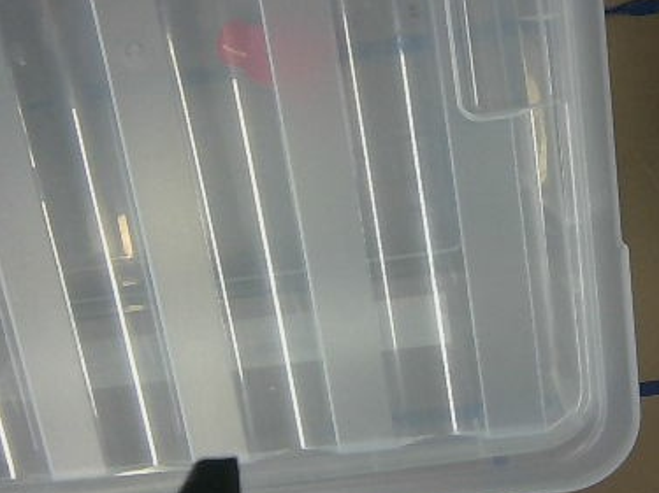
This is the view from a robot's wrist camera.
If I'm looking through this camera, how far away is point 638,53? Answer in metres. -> ~0.44 metres
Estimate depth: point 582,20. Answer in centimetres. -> ~27 centimetres
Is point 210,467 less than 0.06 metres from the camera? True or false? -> false
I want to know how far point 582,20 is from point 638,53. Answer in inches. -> ~8 inches
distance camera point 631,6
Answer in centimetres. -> ~43 centimetres
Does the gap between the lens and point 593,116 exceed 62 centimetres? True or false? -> false
